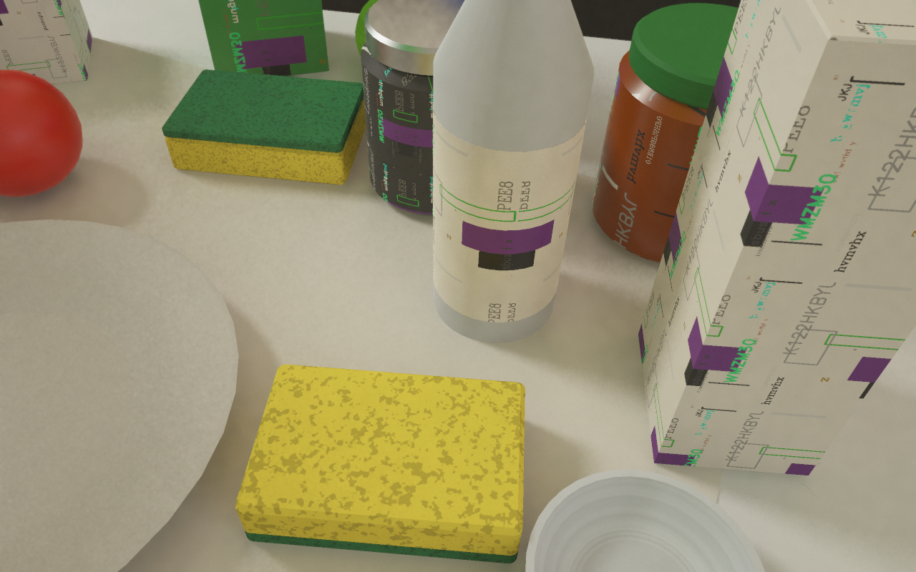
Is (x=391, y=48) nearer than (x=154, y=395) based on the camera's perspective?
No

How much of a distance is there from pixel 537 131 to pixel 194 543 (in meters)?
0.20

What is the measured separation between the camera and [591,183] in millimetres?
441

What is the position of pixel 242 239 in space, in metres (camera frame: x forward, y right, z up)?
(0.399, -0.116, 0.025)

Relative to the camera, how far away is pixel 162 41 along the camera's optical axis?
54.8 centimetres

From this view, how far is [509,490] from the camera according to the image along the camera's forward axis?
0.886 feet

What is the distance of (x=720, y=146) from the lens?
24.9cm

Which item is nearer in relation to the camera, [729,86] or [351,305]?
[729,86]

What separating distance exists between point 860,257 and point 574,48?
0.385ft

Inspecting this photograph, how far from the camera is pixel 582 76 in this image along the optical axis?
0.27 metres

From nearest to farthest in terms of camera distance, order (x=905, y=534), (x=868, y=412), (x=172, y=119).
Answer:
(x=905, y=534), (x=868, y=412), (x=172, y=119)

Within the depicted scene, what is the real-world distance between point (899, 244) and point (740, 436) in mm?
105

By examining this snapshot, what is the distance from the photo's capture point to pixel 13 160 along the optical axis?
0.38 m

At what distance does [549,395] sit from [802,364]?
0.11m

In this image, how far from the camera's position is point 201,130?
418 mm

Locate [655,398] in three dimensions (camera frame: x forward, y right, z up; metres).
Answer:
(0.313, 0.084, -0.048)

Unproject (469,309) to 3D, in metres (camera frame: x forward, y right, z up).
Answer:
(0.340, 0.005, -0.011)

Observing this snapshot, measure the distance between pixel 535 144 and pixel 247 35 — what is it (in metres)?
0.30

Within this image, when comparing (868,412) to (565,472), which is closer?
(565,472)

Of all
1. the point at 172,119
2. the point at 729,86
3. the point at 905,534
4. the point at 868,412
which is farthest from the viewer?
the point at 172,119

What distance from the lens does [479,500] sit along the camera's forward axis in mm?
267

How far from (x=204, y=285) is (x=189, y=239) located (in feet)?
0.21

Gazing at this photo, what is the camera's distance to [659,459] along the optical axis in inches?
12.04
